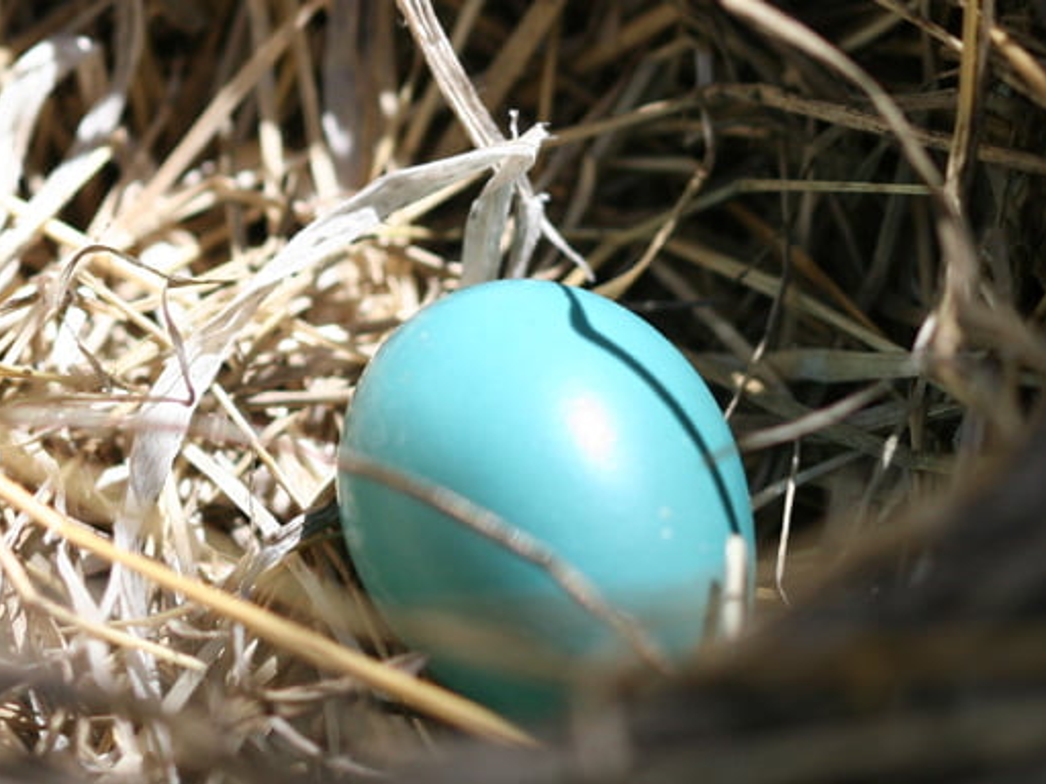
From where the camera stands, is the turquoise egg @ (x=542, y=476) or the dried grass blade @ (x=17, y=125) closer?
turquoise egg
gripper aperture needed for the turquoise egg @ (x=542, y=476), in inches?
0.8
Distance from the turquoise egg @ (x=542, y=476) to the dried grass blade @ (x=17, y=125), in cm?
5.3
